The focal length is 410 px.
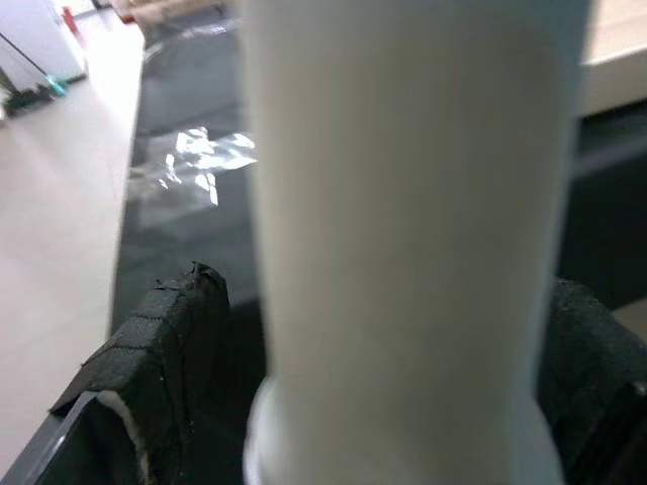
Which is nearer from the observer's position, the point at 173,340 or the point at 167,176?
the point at 173,340

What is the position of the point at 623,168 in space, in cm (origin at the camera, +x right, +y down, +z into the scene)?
(14.8, -3.5, 20.5)

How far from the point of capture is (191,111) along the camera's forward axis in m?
0.416

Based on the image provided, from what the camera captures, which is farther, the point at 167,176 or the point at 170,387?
the point at 167,176

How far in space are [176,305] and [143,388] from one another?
0.016m

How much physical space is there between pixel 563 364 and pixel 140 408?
0.071m

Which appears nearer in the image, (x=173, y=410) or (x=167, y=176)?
(x=173, y=410)

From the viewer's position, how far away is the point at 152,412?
0.063 m

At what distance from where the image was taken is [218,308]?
86 mm

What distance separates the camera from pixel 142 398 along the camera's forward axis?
0.061 m

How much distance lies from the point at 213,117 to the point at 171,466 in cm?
36.8

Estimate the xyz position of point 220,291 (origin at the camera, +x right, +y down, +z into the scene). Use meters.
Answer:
(-0.023, 0.011, 0.088)

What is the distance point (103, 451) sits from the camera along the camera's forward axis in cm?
5.5

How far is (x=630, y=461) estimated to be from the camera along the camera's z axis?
2.81 inches

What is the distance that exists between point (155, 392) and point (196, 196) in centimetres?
23.8

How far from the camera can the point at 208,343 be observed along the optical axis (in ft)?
0.278

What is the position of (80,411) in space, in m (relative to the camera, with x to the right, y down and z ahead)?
(-0.032, 0.023, 0.053)

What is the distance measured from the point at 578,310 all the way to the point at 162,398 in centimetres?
7.3

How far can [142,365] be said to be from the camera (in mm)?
62

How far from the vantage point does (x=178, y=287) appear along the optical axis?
0.078m
